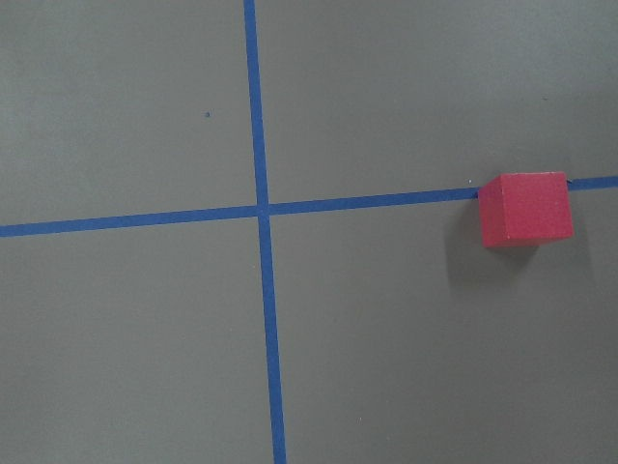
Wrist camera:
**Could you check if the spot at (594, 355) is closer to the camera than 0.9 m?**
yes

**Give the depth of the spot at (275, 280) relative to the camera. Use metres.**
0.382 m

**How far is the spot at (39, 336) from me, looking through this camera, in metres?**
0.378 m

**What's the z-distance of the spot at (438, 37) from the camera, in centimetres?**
41.1 cm

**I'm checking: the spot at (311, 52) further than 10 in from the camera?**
yes

